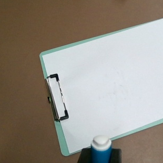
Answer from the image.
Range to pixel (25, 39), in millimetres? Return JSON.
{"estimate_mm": 475}

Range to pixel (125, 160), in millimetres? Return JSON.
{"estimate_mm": 337}

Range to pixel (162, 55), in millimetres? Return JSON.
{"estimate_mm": 406}

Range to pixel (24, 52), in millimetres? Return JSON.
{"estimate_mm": 462}

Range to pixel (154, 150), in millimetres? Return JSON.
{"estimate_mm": 335}

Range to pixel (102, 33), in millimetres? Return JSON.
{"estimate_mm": 453}

